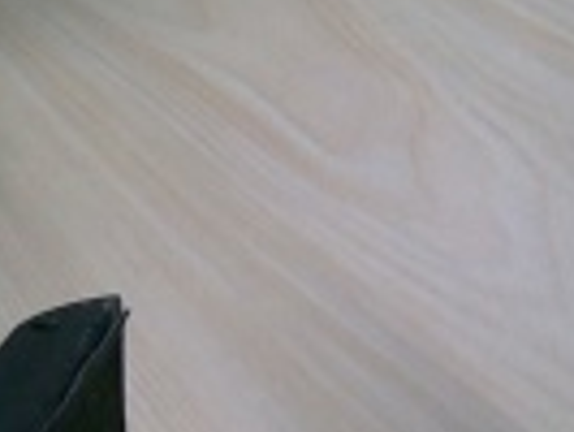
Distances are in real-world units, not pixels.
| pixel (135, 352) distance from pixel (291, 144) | 6.7 centimeters. |
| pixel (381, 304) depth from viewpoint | 20.8 centimeters. |
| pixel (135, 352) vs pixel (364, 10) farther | Pixel (364, 10). |
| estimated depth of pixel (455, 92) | 23.7 centimeters. |
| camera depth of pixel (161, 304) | 22.9 centimeters. |
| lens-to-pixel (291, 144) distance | 24.6 centimeters. |
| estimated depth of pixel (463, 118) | 23.2 centimeters. |
